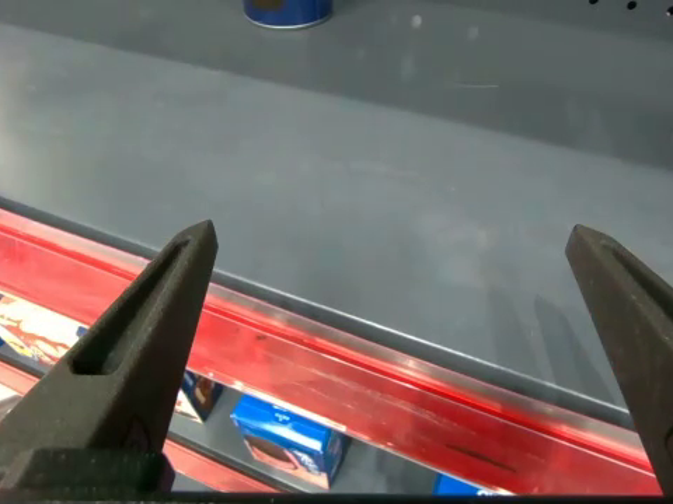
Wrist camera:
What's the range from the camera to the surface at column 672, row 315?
I'd say 8.8 centimeters.

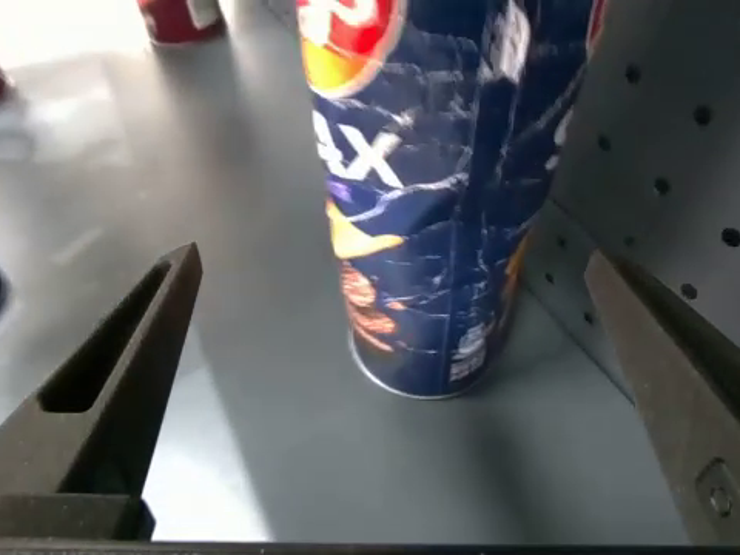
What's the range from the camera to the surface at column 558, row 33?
I'd say 8.8 centimeters.

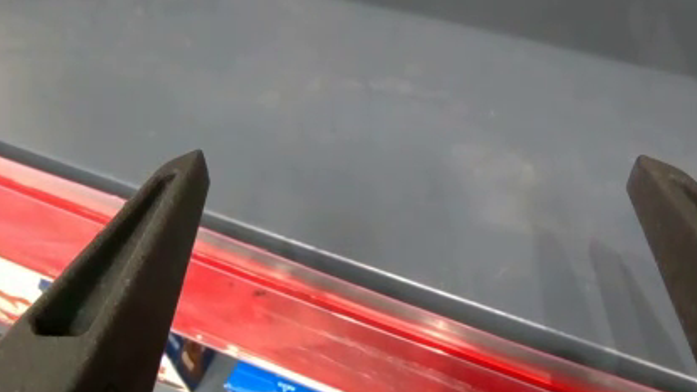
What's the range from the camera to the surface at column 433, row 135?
I'd say 19.6 centimeters.

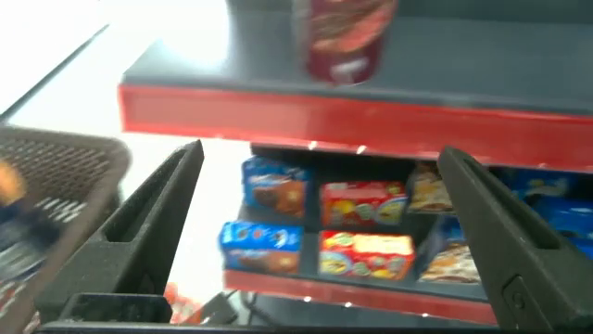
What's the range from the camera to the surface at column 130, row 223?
I'd say 8.5 centimeters.

